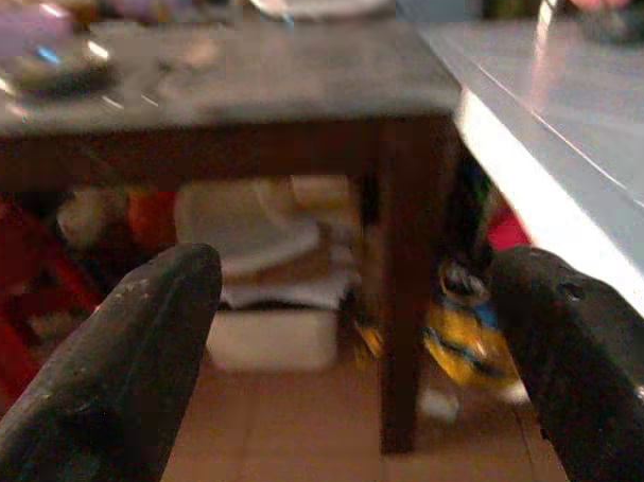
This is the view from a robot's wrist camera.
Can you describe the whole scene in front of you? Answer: I see a blurry view of a dark wooden table with a worn top and objects on it, next to a pale, shiny surface on the right. Underneath are a white container, stacked pale items and a yellow and blue bundle on a reddish-brown tiled floor. Two dark gripper fingers reach in from the lower left and right, and part of something red shows at the left edge.
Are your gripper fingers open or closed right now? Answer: Open
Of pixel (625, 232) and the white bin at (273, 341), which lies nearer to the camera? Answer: Pixel (625, 232).
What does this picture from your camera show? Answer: It shows a blurry view of a wooden table with assorted items stored beneath it on a tiled floor, framed by two dark gripper fingers.
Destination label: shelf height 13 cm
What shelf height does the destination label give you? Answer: 13 cm
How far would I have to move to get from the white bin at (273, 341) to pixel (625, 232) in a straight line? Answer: Approx. 842 mm.
